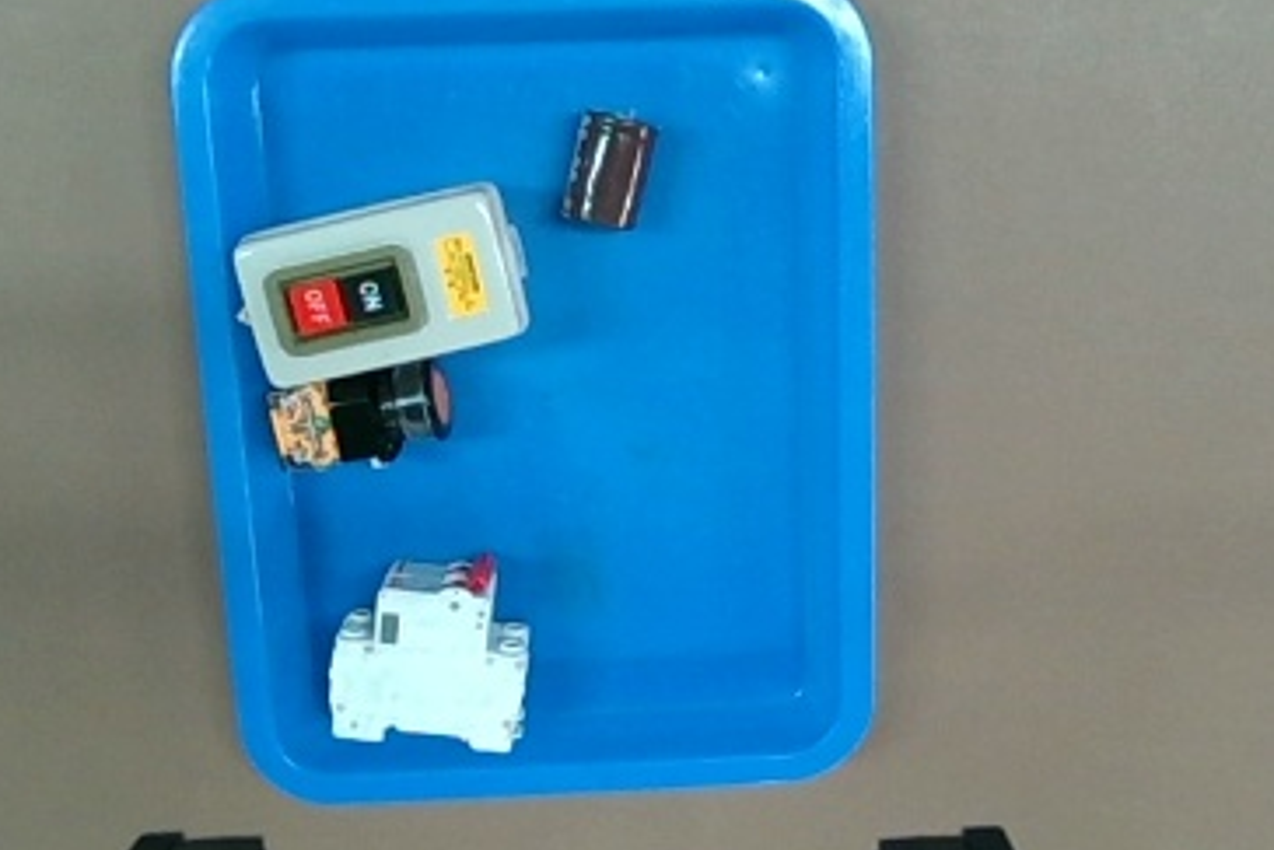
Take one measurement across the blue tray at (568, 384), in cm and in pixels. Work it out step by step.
Physical span: about 26.3 cm
Edges: (206, 396), (877, 375)
Span in pixels = sqrt((877 - 206)^2 + (396 - 375)^2) = 671 px
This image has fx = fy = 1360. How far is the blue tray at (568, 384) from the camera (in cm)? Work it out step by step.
Distance = focal length * physical span / span in pixels = 1360 * 26.3 / 671 = 53.3 cm
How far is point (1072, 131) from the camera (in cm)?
54.6
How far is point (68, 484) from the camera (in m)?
0.562
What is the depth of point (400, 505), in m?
0.570
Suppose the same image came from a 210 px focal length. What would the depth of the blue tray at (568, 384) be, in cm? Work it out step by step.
Distance = focal length * physical span / span in pixels = 210 * 26.3 / 671 = 8.2 cm
